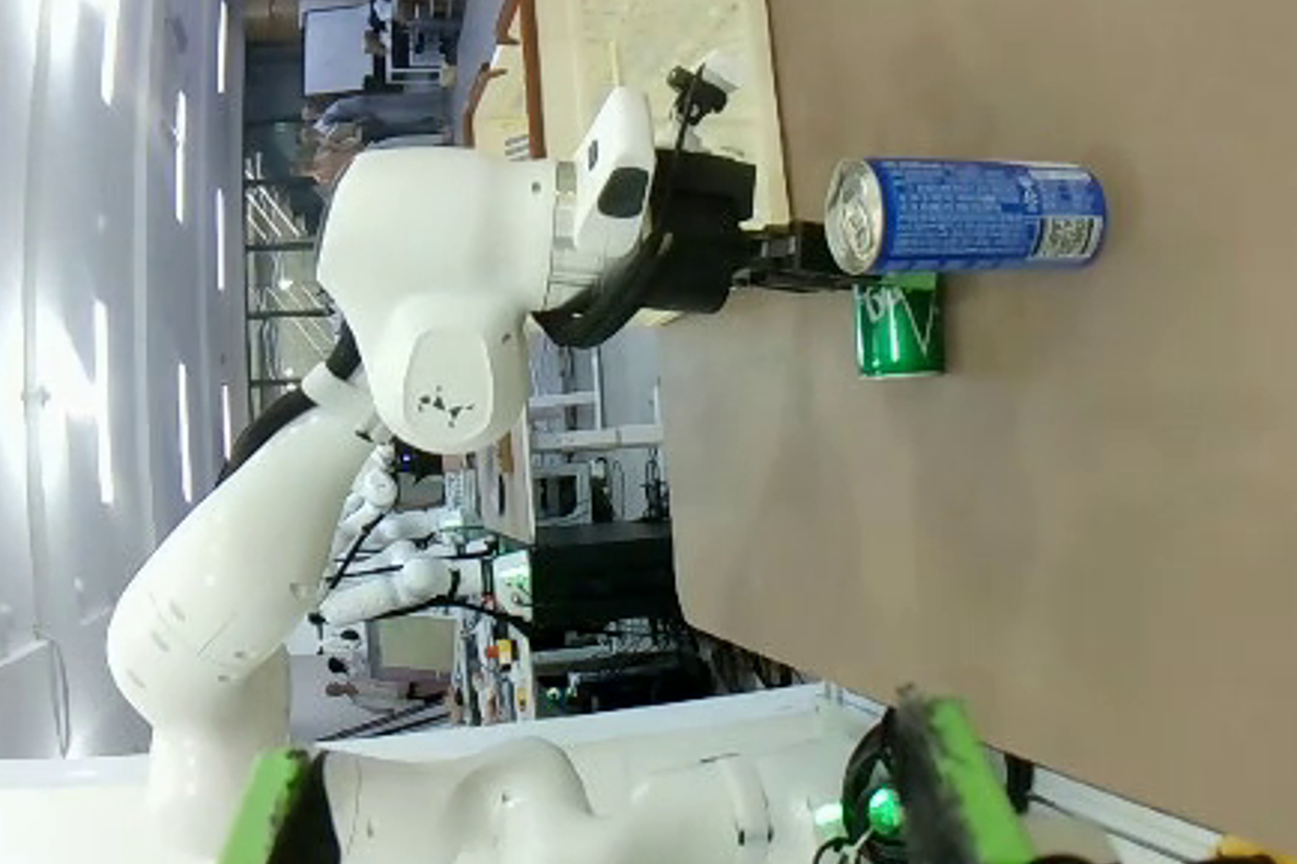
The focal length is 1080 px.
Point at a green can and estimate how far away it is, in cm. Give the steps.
Location: (901, 306)
Edge pixels: (854, 329), (941, 325)
Span in pixels = √((941 − 854)² + (329 − 325)²) = 87 px
Physical span ≈ 5.3 cm
Distance = focal length × physical span ÷ span in pixels = 1080 × 5.3 ÷ 87 = 65.8 cm
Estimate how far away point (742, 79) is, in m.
0.828
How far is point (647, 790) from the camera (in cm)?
97.8
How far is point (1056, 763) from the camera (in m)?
0.547
